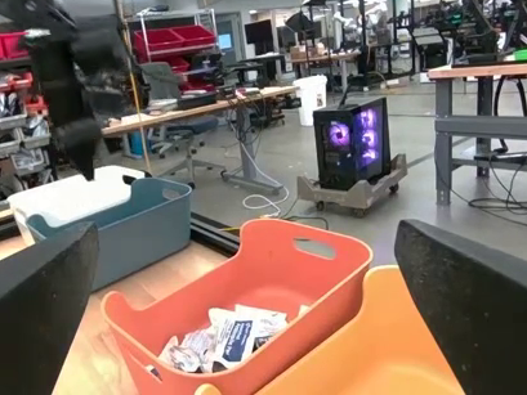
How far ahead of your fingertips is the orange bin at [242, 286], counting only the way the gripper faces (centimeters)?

Approximately 26.9 centimeters.

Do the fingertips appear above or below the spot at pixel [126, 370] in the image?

Above.

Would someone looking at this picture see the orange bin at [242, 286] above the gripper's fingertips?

No.

